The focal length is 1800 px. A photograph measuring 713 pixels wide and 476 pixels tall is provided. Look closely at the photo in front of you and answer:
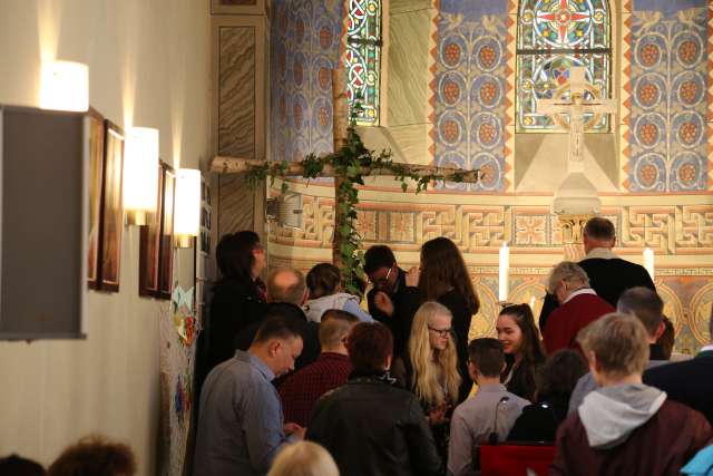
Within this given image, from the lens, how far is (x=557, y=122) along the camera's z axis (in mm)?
19639

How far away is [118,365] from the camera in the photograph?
7.70 meters

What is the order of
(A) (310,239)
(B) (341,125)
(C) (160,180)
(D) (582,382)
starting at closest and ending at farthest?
(D) (582,382), (C) (160,180), (B) (341,125), (A) (310,239)

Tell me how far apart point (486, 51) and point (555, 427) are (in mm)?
13592

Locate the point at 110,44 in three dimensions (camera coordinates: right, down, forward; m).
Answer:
(-1.01, -0.80, 7.41)

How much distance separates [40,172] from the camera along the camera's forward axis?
155 inches

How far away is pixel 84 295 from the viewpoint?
12.8ft

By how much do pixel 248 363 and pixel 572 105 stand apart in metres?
12.2

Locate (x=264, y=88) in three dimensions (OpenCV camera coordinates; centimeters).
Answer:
(-72, -116, 1405)

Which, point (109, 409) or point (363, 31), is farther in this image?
point (363, 31)

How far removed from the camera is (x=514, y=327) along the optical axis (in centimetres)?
887

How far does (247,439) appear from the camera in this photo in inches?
288

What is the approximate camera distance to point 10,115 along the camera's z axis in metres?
3.87

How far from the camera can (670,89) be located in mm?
19731

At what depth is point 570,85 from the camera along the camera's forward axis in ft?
63.2

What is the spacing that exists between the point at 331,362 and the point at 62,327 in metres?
3.82

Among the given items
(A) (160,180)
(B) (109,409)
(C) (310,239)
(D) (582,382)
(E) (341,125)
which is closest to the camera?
(D) (582,382)

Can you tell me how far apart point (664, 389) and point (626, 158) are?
14337mm

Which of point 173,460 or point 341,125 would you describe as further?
point 341,125

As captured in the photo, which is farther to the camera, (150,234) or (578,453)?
(150,234)

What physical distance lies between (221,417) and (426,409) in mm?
1651

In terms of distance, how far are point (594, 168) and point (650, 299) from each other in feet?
44.6

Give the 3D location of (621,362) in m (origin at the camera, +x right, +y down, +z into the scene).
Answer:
(0.74, 0.35, 5.05)
